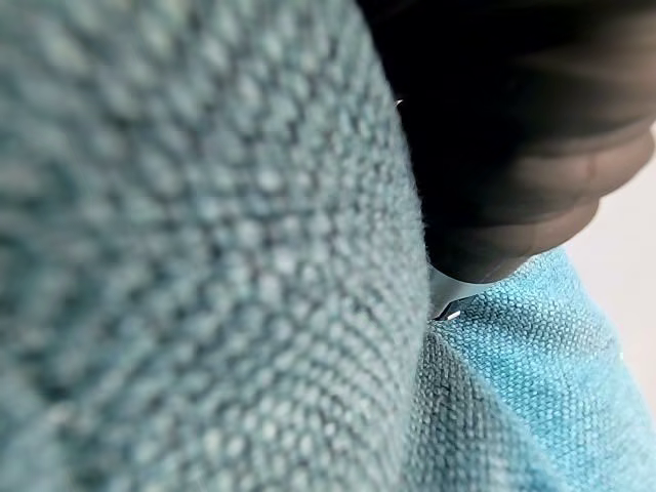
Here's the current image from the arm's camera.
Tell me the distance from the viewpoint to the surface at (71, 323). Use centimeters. 3.5
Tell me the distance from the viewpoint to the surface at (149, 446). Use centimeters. 3.9
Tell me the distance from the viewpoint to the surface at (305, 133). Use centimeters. 4.7
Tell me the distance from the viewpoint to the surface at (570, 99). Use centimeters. 4.5
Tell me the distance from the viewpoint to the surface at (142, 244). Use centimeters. 3.8
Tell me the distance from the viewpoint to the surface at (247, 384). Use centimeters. 4.5
